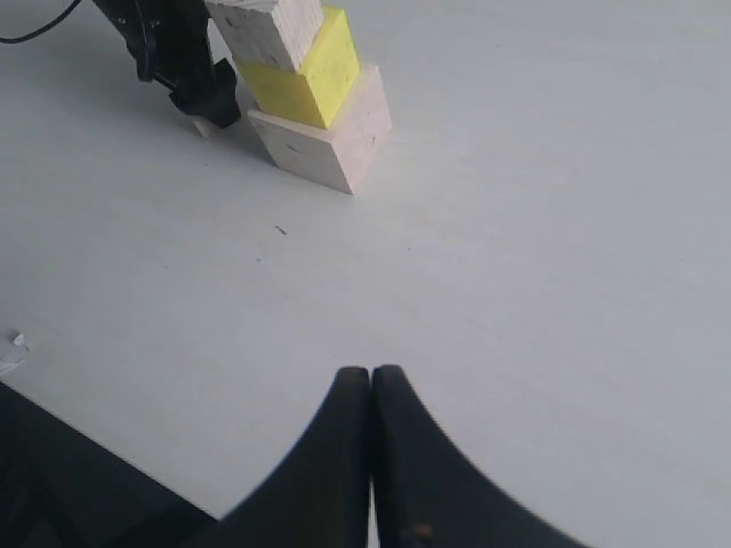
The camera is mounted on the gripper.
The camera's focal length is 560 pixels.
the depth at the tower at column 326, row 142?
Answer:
0.427 m.
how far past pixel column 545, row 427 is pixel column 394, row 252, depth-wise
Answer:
0.079 m.
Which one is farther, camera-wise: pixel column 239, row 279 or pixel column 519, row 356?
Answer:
Pixel column 239, row 279.
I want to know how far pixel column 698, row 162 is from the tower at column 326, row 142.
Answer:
0.287 m.
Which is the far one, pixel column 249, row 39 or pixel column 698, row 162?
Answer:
Pixel column 698, row 162.
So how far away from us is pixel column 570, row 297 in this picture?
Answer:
0.414 m.
